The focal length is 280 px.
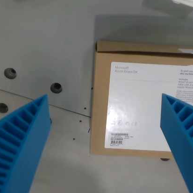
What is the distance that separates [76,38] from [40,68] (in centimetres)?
7.1

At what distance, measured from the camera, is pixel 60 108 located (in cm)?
44.7

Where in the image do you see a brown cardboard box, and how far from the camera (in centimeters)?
(139,50), 34.8 centimeters

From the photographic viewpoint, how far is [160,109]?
1.232 feet

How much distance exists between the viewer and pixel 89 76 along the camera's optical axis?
42.4cm

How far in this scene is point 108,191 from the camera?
1.688 feet

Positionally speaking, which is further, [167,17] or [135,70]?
[167,17]

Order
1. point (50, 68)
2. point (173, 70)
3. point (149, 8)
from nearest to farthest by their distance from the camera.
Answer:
point (173, 70), point (149, 8), point (50, 68)

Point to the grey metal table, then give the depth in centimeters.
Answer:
(23,31), 39.8 centimeters

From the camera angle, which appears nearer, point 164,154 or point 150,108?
point 150,108

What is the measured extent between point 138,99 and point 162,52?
0.068 m

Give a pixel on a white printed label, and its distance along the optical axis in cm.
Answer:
[154,106], 37.4 cm

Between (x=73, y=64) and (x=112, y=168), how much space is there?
7.84 inches

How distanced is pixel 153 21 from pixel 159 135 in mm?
159

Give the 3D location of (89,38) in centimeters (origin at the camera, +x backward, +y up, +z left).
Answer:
(-40.0, 8.2, 1.0)

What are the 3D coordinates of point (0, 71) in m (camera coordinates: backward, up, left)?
(-0.424, 0.037, 0.141)

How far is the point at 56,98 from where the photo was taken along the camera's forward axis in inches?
17.33

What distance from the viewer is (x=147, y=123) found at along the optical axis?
38.4 cm

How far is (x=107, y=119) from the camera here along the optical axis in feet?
1.258

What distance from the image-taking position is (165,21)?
389 mm
